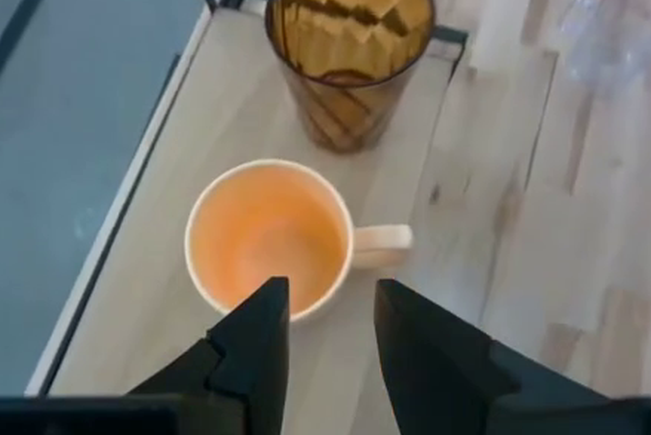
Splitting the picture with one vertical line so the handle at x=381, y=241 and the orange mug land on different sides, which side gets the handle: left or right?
right
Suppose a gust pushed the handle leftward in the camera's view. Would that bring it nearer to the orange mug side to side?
yes
